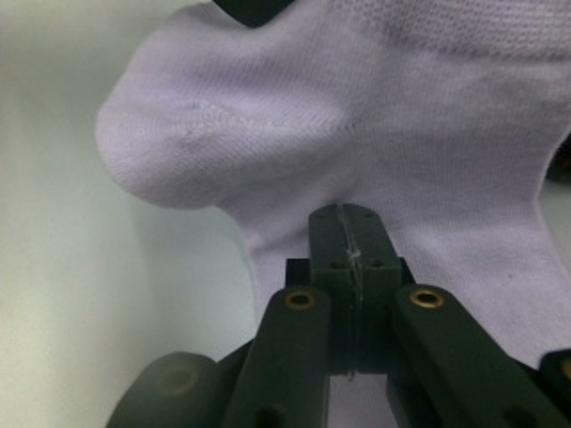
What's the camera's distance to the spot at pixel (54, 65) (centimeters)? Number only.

17.6

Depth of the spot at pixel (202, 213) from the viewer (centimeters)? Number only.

13.0

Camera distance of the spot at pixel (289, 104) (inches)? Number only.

3.3

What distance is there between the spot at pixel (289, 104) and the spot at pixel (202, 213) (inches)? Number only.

2.4

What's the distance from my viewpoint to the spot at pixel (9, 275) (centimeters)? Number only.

13.0

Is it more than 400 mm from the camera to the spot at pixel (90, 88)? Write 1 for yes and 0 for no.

0

